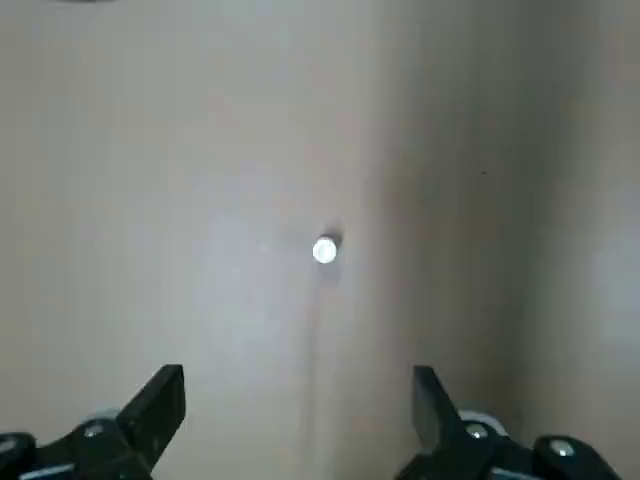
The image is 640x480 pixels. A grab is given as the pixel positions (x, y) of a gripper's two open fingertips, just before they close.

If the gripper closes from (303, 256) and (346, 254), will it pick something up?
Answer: Yes

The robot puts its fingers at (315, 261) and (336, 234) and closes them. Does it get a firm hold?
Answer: Yes

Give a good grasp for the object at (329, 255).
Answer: [[307, 246], [342, 248]]

